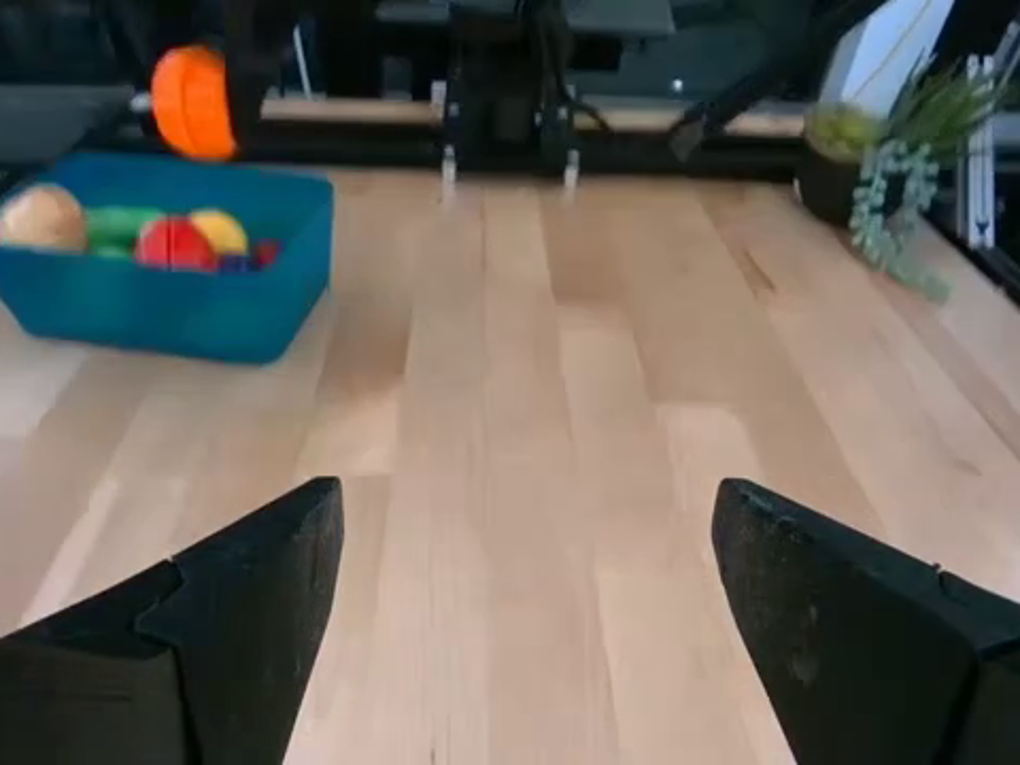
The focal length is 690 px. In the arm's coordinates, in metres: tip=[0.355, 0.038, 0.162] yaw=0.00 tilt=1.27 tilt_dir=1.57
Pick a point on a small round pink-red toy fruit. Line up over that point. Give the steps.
Small round pink-red toy fruit: at (173, 245)
Going straight down, the gripper lands: below the image
Error right in the image: about -0.169 m
Error up in the image: about 0.263 m
Image right, in the arm's axes = (cos(yaw), sin(yaw)) = (cos(0.00), sin(0.00)) = (1.000, 0.000)
Image up, in the arm's axes = (-sin(yaw), cos(yaw)) = (0.000, 1.000)
Move = error right * image right + error up * image up = -0.169 * (1.000, 0.000) + 0.263 * (0.000, 1.000) = (-0.169, 0.263) m
New position = tip + move = (0.355, 0.038) + (-0.169, 0.263) = (0.186, 0.301) m
Distance to move = sqrt((-0.169)^2 + 0.263^2) = 0.313 m
Lined up before moving (within 0.02 m)? 0.313 >= 0.02, so no
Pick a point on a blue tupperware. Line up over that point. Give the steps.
Blue tupperware: at (224, 317)
Going straight down, the gripper lands: below the image
Error right in the image: about -0.142 m
Error up in the image: about 0.242 m
Image right, in the arm's axes = (cos(yaw), sin(yaw)) = (cos(0.00), sin(0.00)) = (1.000, 0.000)
Image up, in the arm's axes = (-sin(yaw), cos(yaw)) = (0.000, 1.000)
Move = error right * image right + error up * image up = -0.142 * (1.000, 0.000) + 0.242 * (0.000, 1.000) = (-0.142, 0.242) m
New position = tip + move = (0.355, 0.038) + (-0.142, 0.242) = (0.213, 0.280) m
Distance to move = sqrt((-0.142)^2 + 0.242^2) = 0.281 m
Lined up before moving (within 0.02 m)? 0.281 >= 0.02, so no
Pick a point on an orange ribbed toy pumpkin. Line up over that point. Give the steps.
Orange ribbed toy pumpkin: at (188, 77)
Going straight down, the gripper lands: below the image
Error right in the image: about -0.155 m
Error up in the image: about 0.297 m
Image right, in the arm's axes = (cos(yaw), sin(yaw)) = (cos(0.00), sin(0.00)) = (1.000, 0.000)
Image up, in the arm's axes = (-sin(yaw), cos(yaw)) = (0.000, 1.000)
Move = error right * image right + error up * image up = -0.155 * (1.000, 0.000) + 0.297 * (0.000, 1.000) = (-0.155, 0.297) m
New position = tip + move = (0.355, 0.038) + (-0.155, 0.297) = (0.200, 0.335) m
Distance to move = sqrt((-0.155)^2 + 0.297^2) = 0.335 m
Lined up before moving (within 0.02 m)? 0.335 >= 0.02, so no
